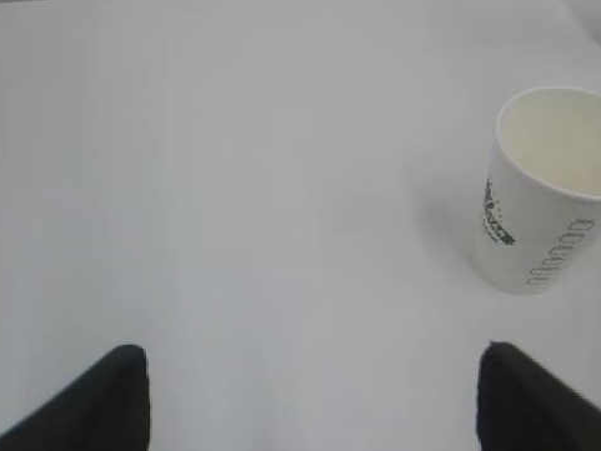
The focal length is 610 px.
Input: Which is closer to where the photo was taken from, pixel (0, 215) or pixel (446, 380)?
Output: pixel (446, 380)
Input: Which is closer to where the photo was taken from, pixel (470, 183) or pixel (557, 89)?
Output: pixel (557, 89)
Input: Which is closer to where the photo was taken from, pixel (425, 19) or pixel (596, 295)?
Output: pixel (596, 295)
